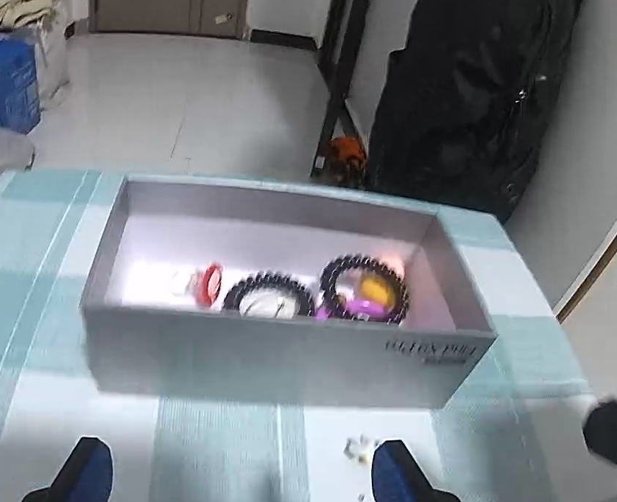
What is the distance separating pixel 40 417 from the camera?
17.3cm

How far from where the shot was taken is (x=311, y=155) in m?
1.350

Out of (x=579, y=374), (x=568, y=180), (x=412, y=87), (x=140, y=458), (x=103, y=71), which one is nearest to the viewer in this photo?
(x=140, y=458)

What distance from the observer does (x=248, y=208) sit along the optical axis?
0.827 ft

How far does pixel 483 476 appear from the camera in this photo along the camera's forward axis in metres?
0.204

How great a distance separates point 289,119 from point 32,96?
2.767 ft

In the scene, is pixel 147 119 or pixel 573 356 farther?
pixel 147 119

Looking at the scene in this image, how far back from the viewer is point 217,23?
7.290 ft

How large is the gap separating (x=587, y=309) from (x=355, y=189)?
30.43 inches

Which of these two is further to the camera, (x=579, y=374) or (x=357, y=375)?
(x=579, y=374)

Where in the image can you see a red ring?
[213,283]

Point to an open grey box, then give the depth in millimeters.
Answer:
(277, 364), 190 millimeters

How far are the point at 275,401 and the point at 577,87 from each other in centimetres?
51.9

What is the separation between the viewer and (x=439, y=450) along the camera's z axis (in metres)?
0.212

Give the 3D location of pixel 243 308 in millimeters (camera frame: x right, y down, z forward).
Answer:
(-37, 32, 253)

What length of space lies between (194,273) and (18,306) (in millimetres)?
107

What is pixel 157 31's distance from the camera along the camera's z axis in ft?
7.218

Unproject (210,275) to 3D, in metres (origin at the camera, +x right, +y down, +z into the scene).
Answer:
(-0.053, 0.013, 0.244)

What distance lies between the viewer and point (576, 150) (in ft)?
1.558

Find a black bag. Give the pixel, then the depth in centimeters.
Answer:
(476, 69), 45.9 centimeters

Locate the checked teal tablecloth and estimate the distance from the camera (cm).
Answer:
(167,460), 17.6 cm
